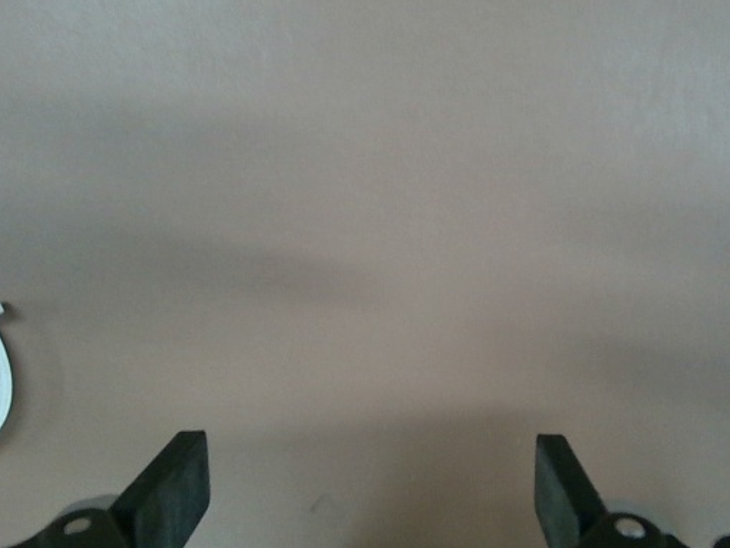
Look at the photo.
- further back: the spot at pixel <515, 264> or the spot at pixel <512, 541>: The spot at pixel <512, 541>.
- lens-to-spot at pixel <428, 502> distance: 41 centimetres.
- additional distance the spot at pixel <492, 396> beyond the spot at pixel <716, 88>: 8 centimetres.
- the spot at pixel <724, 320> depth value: 34 centimetres.
